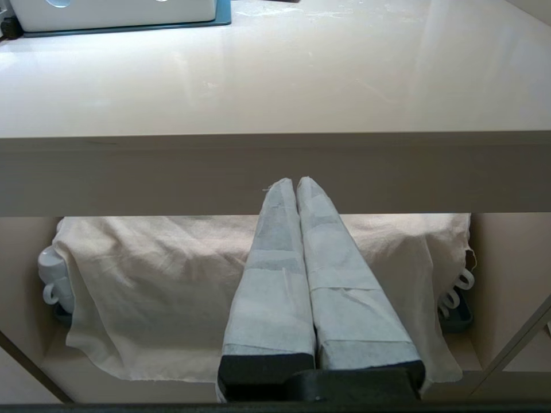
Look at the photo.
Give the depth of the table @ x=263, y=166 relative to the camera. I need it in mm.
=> 344 millimeters.
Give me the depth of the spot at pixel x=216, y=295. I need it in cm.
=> 64.8 centimeters.
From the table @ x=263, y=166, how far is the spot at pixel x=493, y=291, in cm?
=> 50.4 centimeters.
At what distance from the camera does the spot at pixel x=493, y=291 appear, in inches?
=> 24.9 inches.
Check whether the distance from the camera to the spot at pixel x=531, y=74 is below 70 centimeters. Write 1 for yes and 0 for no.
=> 1
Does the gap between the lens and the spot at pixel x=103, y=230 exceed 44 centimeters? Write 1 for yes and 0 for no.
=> 1
